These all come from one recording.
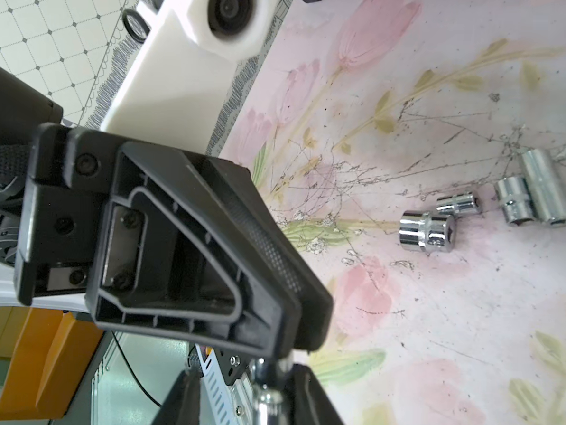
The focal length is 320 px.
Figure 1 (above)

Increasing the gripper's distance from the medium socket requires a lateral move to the left.
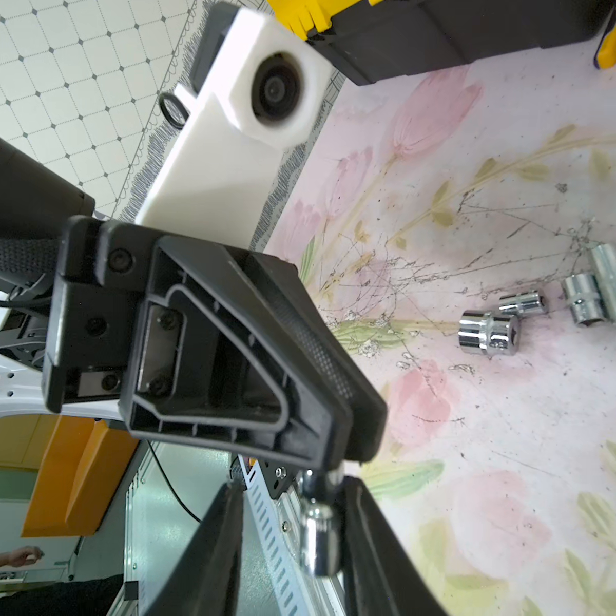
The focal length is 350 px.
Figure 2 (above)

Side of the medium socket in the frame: right.
